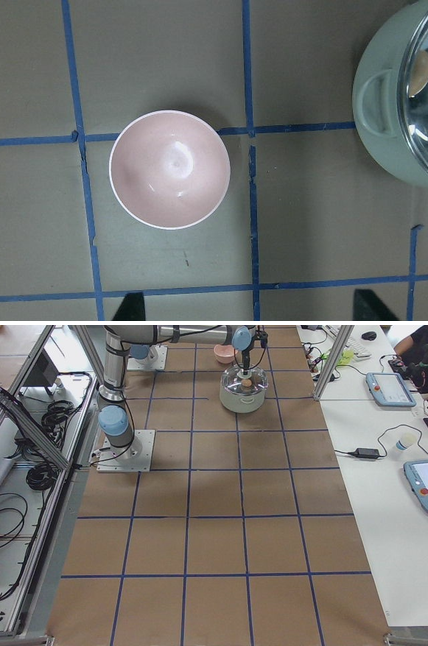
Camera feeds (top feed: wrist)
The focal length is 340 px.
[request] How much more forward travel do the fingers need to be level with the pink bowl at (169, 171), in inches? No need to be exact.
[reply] 13
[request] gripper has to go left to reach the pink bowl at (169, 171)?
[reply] Yes.
